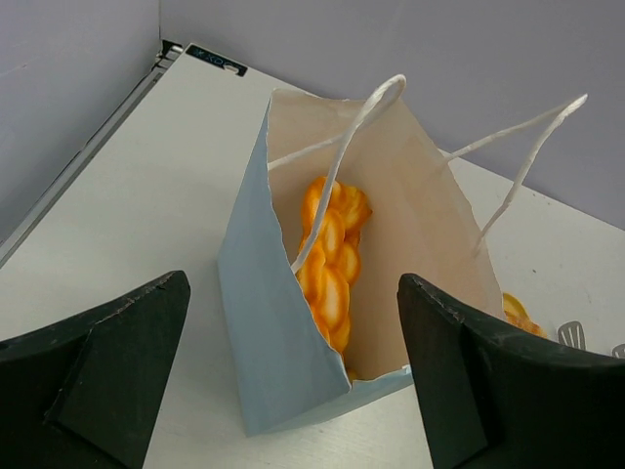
Determine the axial distance between the fingertips and the shiny golden toy croissant at (330, 269). A rough figure will do.
11 centimeters
From the wrist camera, does the shiny golden toy croissant at (330, 269) show up left or right of the gripper?
right
